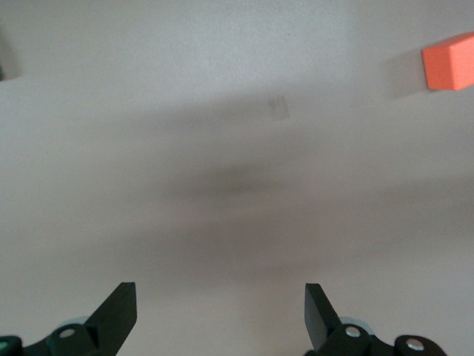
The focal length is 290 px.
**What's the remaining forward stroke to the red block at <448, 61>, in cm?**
The red block at <448, 61>: 16.4 centimetres.

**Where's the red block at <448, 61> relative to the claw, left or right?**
Right, that's it.

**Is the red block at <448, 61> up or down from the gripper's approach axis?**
It's up.

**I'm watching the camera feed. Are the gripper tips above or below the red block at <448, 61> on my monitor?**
The gripper tips appear below the red block at <448, 61> in the image.

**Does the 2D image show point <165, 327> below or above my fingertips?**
Point <165, 327> appears below the fingertips in the 2D image.

